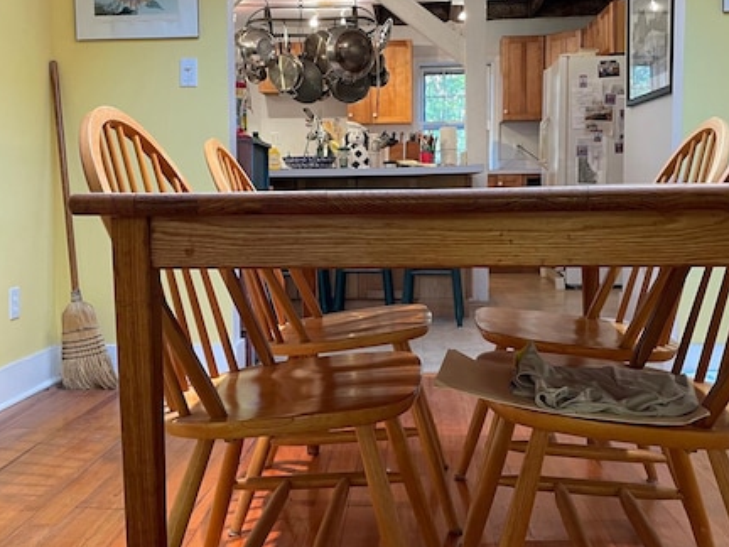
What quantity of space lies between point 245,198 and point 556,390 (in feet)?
1.84

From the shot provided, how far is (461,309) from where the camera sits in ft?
12.7

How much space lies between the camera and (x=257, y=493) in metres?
1.74

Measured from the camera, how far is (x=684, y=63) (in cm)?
260

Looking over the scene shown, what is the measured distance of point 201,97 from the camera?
2.73 meters

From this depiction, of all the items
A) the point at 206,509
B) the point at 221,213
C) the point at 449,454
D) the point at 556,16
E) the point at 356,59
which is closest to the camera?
the point at 221,213

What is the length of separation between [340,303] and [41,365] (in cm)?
166

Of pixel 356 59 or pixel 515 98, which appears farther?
pixel 515 98

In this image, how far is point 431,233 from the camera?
0.85 metres

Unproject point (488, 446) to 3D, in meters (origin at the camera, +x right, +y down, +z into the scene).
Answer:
(0.22, 0.30, 1.19)

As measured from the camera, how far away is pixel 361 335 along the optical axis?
1500 millimetres

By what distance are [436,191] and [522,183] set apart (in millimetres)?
5592

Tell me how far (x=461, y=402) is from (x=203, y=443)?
1470mm

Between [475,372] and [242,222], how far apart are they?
0.54 meters

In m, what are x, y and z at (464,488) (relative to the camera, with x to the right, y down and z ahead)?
(0.26, 0.55, 1.76)

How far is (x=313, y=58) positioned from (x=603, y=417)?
4682 millimetres

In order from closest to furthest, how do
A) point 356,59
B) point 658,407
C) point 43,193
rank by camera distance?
point 658,407 → point 43,193 → point 356,59

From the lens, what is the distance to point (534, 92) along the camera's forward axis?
612 cm

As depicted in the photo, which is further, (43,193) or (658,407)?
(43,193)

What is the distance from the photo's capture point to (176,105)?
275cm

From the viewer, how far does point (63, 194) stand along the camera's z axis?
9.16 ft

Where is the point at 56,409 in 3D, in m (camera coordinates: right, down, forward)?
(-1.10, 0.48, 2.41)

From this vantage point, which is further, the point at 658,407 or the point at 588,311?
the point at 588,311
